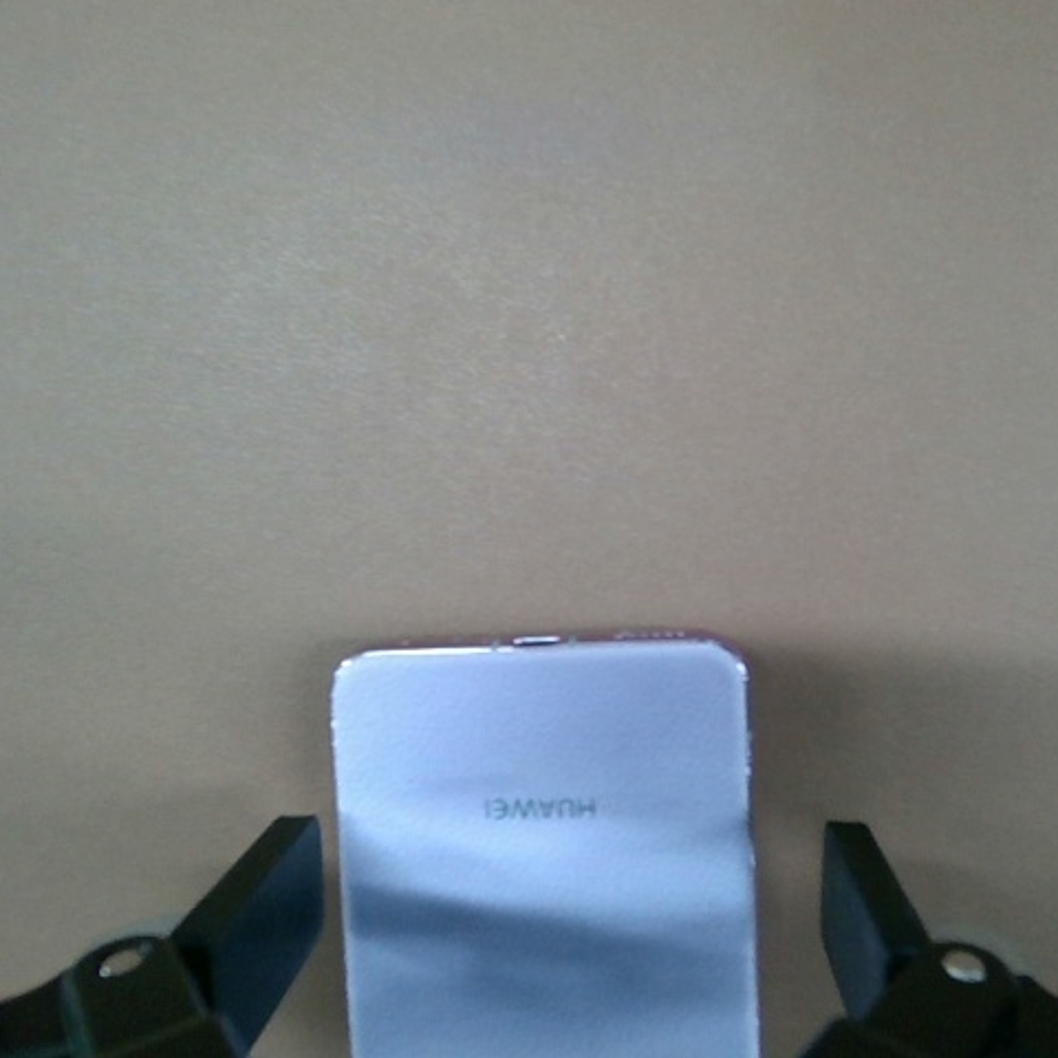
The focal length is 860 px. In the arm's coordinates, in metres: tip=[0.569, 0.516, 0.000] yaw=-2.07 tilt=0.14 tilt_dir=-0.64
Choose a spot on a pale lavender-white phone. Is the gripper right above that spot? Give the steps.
Pale lavender-white phone: pixel (543, 849)
Where the gripper would land: (579, 843)
Offset right in the picture ≈ -0.006 m
Offset up in the picture ≈ 0.004 m
Picture right, in the arm's axes = (cos(yaw), sin(yaw)) = (cos(-2.07), sin(-2.07)) = (-0.479, -0.878)
Picture up, in the arm's axes = (-sin(yaw), cos(yaw)) = (0.878, -0.479)
Move = offset right · picture right + offset up · picture up = -0.006 · (-0.479, -0.878) + 0.004 · (0.878, -0.479) = (0.006, 0.003) m
New position = tip + move = (0.569, 0.516) + (0.006, 0.003) = (0.575, 0.519) m
Distance to move = √(0.006² + 0.003²) = 0.007 m
Lined up (within 0.02 m)? 0.007 < 0.02, so yes
